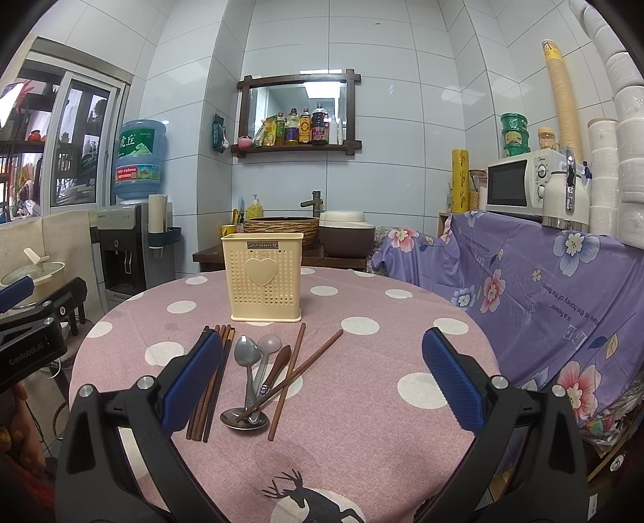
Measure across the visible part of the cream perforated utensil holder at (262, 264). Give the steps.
True span: about 13.3 cm
Edge pixels: (226, 277), (300, 277)
Span in the image = 300 - 226 = 74 px
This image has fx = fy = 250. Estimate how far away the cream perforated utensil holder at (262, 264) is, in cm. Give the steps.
Distance = focal length * true span / span in the image = 250 * 13.3 / 74 = 44.9 cm
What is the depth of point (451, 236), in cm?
113.6
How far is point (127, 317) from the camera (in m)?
0.39
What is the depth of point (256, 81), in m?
1.25
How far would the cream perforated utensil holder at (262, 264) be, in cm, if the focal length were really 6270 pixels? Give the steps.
Distance = focal length * true span / span in the image = 6270 * 13.3 / 74 = 1126.9 cm
